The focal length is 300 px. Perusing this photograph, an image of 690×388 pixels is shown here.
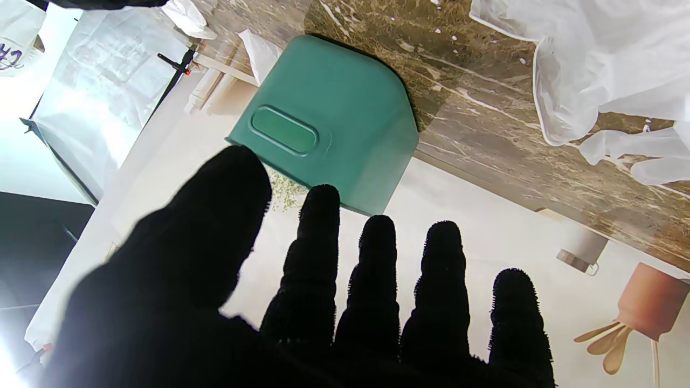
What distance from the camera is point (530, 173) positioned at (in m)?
0.359

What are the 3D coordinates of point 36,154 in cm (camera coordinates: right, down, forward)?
(-215.4, -30.2, 199.3)

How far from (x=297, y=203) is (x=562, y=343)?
0.597 m

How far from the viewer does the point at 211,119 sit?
3.149 ft

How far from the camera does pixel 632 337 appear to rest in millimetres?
437

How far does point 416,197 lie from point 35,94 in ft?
8.329

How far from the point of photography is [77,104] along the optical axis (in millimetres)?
1822

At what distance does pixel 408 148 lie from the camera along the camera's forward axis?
0.448m

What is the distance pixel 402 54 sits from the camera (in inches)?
10.25

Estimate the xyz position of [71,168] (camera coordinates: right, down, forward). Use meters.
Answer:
(-1.785, -0.192, 1.866)

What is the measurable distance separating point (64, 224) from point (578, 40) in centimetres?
319.6

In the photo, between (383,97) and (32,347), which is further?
(32,347)

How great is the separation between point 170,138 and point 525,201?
1092mm

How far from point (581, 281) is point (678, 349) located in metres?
0.140

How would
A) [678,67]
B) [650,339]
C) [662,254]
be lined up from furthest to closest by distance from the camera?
[650,339] → [662,254] → [678,67]

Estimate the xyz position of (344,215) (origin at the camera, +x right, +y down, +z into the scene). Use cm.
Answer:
(-1.1, 4.0, 69.6)

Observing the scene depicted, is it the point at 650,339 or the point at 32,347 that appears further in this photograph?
the point at 32,347

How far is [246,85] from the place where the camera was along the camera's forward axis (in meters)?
0.928

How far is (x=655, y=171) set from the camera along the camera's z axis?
0.207 m

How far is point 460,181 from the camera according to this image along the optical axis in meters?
0.602

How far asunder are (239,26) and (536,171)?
45.3 cm

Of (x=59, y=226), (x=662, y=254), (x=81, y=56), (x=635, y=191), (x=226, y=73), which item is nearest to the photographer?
(x=635, y=191)

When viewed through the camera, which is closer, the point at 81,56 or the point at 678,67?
the point at 678,67
